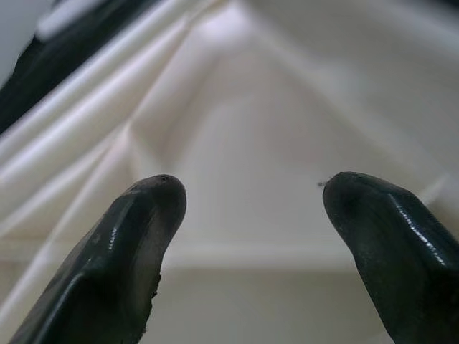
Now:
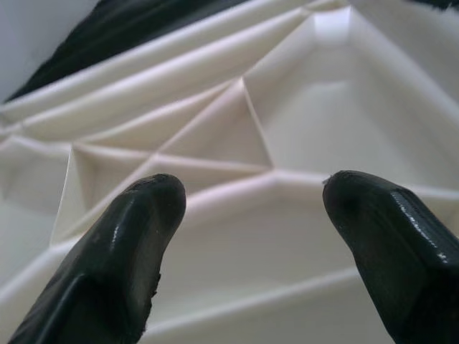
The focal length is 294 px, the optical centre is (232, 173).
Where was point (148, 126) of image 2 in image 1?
[42, 209]
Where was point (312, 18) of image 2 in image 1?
[197, 29]
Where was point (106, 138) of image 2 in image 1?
[3, 232]
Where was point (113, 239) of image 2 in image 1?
on the gripper
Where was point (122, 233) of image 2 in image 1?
on the gripper
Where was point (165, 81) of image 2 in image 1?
[56, 147]
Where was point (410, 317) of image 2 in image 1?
on the gripper
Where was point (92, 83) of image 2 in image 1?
out of view
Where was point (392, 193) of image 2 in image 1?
on the gripper
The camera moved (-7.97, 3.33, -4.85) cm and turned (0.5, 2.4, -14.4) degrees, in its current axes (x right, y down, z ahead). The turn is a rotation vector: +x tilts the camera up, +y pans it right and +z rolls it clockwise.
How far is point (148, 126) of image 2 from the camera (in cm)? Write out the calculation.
In image 1: (42, 209)
Lens distortion: small
With the camera's turn undone = (42, 209) rotated by (-0.5, -2.4, 14.4) degrees = (21, 161)
Disparity in x = 21 − 148 = -127 px
Pixels from centre = 21 − 232 = -211 px
Depth = (focal length × move right − pixels from centre × move ahead) / disparity = (294 × (-7.97) − (-211) × (-4.85)) / (-127) = (-2343.18 − 1023.35) / (-127) = -3366.53 / (-127) = 26.5 cm
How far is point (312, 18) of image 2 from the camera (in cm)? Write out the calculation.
In image 1: (197, 29)
Lens distortion: small
With the camera's turn undone = (197, 29) rotated by (-0.5, -2.4, 14.4) degrees = (221, 26)
Disparity in x = 221 − 312 = -91 px
Pixels from centre = 221 − 232 = -11 px
Depth = (focal length × move right − pixels from centre × move ahead) / disparity = (294 × (-7.97) − (-11) × (-4.85)) / (-91) = (-2343.18 − 53.35) / (-91) = -2396.53 / (-91) = 26.3 cm
